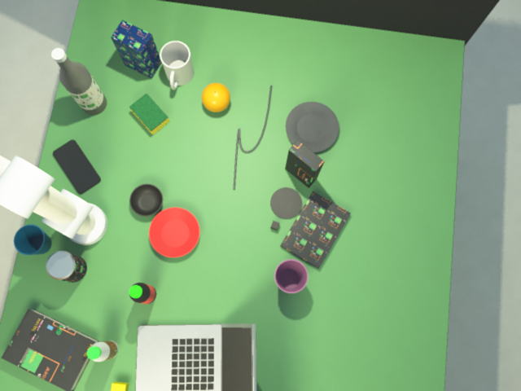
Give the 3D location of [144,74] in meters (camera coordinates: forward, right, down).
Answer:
(1.600, -0.347, -0.361)

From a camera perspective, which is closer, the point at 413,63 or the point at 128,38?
the point at 128,38

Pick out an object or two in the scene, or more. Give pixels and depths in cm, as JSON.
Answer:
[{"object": "cup", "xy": [32, 240], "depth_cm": 148.4}]

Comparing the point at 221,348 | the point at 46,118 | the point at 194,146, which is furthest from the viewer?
the point at 46,118

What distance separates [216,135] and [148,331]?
1.901ft

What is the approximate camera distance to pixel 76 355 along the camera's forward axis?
138.7 cm

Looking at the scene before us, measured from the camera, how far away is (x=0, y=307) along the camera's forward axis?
6.712 feet

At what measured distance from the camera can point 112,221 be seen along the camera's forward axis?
1.50m

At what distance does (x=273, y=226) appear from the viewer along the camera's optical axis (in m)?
1.49

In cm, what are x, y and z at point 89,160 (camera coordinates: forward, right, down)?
(154.4, -49.4, -10.0)

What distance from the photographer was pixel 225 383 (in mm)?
1366

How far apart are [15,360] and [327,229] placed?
893mm

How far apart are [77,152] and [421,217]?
100.0 centimetres

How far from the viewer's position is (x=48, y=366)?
4.528ft

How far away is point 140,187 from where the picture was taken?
150.6 centimetres

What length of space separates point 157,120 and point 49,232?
0.43 meters

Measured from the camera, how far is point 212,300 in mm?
1458

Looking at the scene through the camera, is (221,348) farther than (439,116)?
No
